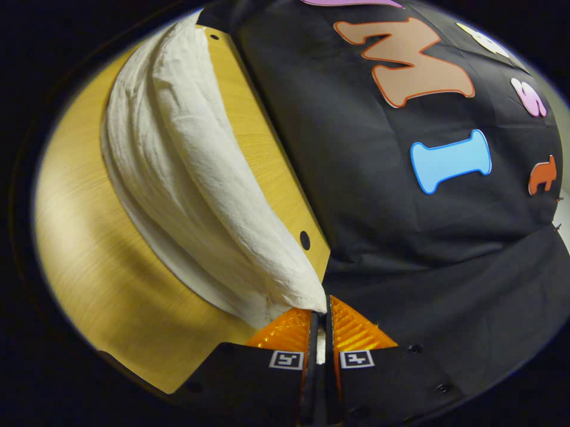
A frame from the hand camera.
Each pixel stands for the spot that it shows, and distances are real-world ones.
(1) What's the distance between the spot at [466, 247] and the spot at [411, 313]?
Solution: 368 millimeters
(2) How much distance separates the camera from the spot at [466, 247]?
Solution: 457 millimeters
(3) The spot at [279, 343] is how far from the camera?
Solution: 65 millimeters
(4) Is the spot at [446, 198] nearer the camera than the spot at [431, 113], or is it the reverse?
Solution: The spot at [431, 113]
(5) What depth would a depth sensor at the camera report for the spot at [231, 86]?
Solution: 353 millimeters
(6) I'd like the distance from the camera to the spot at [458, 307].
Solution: 392 millimeters
